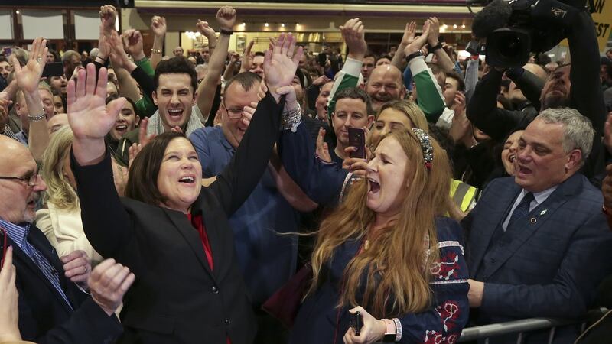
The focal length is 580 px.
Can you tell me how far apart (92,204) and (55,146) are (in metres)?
1.05

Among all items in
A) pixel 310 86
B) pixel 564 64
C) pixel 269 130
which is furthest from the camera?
pixel 310 86

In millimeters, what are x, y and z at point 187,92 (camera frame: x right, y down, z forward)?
(-720, -482, 3535)

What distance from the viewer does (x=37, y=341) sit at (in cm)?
188

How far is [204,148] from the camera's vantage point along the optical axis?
286 cm

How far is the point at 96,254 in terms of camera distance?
8.13 ft

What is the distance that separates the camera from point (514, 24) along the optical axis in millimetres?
3021

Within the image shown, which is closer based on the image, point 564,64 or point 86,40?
point 564,64

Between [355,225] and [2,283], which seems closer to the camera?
[2,283]

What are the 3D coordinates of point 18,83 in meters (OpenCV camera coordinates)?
(-1.66, -0.51, 3.36)

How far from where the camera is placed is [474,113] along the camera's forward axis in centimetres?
341

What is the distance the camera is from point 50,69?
4879 millimetres

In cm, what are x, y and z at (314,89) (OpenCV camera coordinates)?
(12, -108, 761)

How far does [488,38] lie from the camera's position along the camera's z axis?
3.07m

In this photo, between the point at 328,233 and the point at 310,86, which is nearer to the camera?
the point at 328,233

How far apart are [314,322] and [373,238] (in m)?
0.39

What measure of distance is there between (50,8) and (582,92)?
19.8m

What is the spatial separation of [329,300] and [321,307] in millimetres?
47

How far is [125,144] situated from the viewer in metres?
3.70

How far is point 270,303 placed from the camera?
2.37 metres

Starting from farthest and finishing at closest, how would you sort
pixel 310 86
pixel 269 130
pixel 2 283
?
pixel 310 86
pixel 269 130
pixel 2 283

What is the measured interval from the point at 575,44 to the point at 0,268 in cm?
270

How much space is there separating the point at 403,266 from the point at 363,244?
0.24 metres
